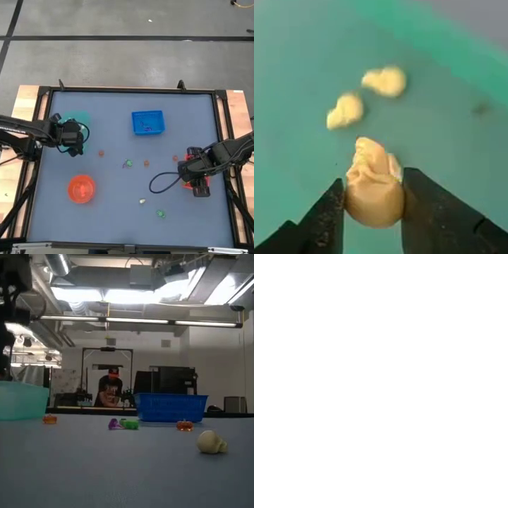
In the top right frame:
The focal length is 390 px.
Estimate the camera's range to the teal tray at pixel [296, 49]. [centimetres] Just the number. 24.7
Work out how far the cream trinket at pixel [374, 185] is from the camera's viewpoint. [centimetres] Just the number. 9.8
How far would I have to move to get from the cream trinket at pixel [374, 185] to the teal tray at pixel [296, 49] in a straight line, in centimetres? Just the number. 17.1
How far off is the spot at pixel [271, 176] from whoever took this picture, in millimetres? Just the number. 244
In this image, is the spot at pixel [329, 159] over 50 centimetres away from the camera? No
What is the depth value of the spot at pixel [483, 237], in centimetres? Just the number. 7.1
